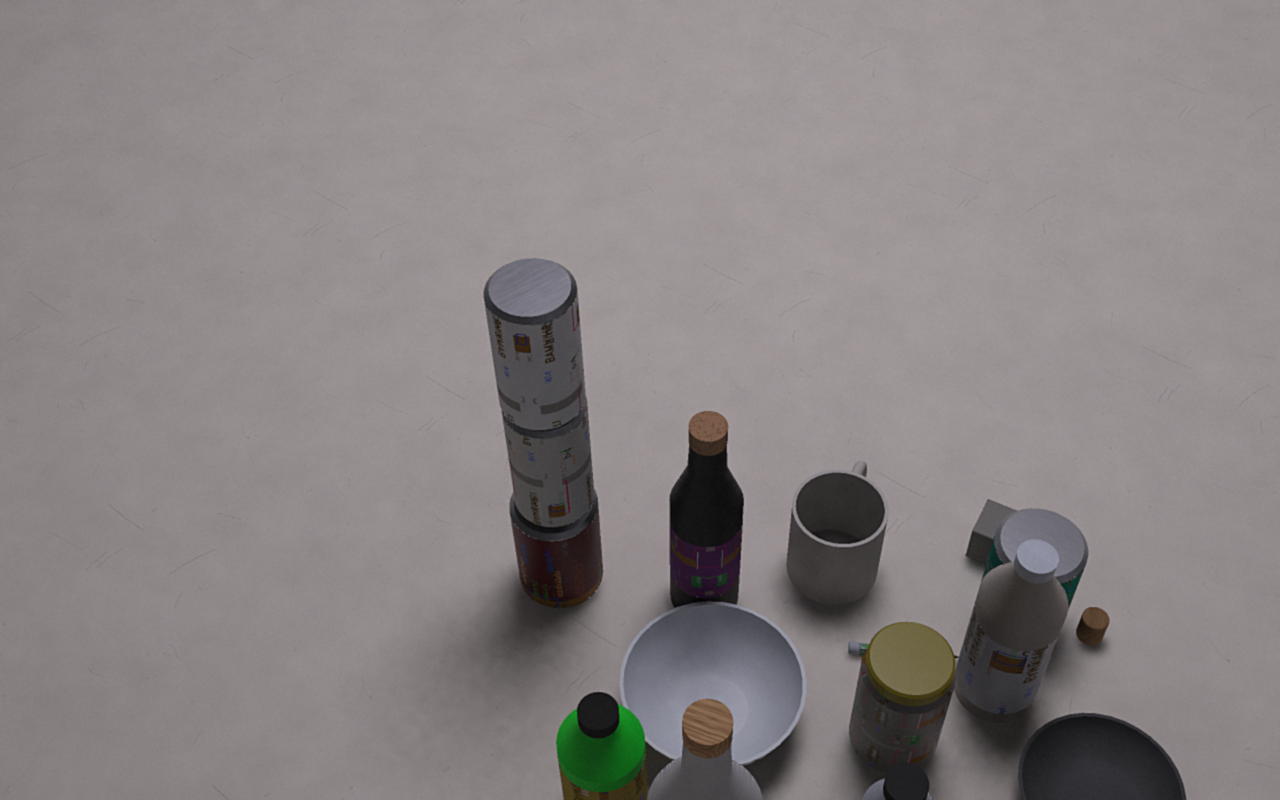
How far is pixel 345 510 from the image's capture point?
1305mm

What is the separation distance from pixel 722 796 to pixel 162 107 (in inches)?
47.38

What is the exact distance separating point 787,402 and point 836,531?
161 millimetres

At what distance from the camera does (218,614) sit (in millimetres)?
1235

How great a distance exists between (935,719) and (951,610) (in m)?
0.178

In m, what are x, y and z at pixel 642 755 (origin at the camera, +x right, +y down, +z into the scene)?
(0.002, 0.258, 1.026)

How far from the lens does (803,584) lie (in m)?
1.224

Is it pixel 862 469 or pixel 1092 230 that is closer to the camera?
pixel 862 469

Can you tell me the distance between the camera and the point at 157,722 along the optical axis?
1.168 meters

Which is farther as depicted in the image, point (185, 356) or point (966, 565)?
point (185, 356)

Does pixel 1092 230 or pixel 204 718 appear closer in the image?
pixel 204 718

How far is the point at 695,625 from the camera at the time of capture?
1.182 m

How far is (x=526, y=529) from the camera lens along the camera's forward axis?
1154 mm

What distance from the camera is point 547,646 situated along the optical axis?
1.207m

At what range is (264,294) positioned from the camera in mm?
1492

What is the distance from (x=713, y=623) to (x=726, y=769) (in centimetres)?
33.2

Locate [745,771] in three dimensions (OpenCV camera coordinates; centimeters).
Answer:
(6.8, 24.0, 91.1)
